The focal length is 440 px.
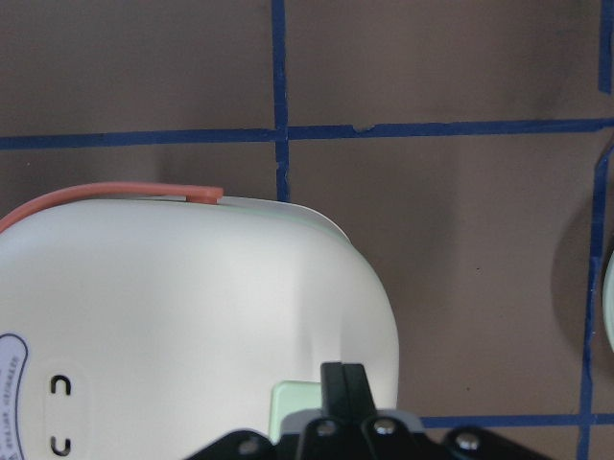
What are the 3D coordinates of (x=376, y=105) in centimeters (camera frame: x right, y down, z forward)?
(4.8, -9.1, 33.4)

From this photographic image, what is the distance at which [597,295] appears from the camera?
13.77 inches

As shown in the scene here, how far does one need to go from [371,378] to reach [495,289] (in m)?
0.213

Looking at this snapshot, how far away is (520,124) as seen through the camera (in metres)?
0.335

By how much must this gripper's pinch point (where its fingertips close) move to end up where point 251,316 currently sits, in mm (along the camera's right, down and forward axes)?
(-34, -26, 10)

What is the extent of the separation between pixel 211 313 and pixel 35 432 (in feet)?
0.284

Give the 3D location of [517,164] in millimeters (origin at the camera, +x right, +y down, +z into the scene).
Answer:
(156, -48, 338)

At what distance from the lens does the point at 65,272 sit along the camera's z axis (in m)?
0.172

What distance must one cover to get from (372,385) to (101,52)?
309 millimetres

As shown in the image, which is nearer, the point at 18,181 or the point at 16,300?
the point at 16,300

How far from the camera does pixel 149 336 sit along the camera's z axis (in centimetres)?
17.1

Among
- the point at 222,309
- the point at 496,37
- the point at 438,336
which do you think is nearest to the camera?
the point at 222,309

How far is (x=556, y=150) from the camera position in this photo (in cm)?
33.7

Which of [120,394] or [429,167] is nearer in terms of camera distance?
[120,394]

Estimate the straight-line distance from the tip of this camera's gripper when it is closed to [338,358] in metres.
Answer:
0.015

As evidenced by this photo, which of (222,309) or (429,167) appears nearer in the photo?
(222,309)

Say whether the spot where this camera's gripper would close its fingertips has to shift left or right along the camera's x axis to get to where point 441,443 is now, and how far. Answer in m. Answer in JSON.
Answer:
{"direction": "right", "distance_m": 0.020}

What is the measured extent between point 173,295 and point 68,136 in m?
0.237

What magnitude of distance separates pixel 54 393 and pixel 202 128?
0.711 feet

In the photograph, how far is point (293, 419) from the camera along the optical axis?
0.463 feet

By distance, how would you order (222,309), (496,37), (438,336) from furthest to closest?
(438,336), (496,37), (222,309)

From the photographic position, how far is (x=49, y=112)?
338 mm

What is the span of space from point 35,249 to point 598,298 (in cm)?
38.2

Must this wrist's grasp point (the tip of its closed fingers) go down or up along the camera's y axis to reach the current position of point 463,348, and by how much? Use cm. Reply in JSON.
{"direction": "down", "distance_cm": 3.8}

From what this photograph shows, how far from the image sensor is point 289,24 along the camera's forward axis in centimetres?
32.8

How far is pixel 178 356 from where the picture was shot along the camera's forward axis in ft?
0.560

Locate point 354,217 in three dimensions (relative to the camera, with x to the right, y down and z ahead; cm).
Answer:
(3.2, -0.8, 34.5)
